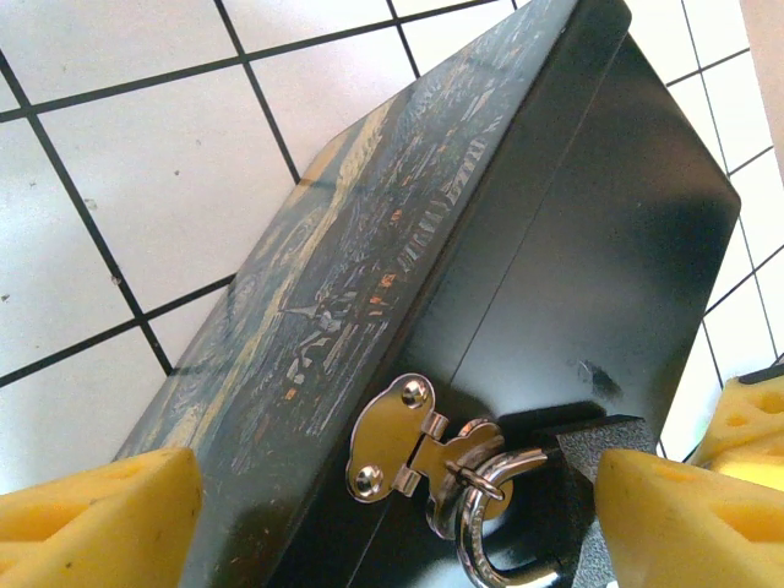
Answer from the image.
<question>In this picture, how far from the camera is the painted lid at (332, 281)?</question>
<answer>Estimated at 12.6 centimetres.</answer>
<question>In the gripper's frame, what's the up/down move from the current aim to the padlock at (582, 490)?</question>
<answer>Go 0.6 centimetres down.</answer>
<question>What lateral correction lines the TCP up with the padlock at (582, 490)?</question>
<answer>Close to 3.7 centimetres to the right.</answer>
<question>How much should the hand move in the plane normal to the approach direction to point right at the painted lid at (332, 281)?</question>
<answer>Move 1.6 centimetres to the left and 2.0 centimetres up.</answer>
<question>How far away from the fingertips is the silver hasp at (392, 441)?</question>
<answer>My estimate: 1.4 centimetres.</answer>
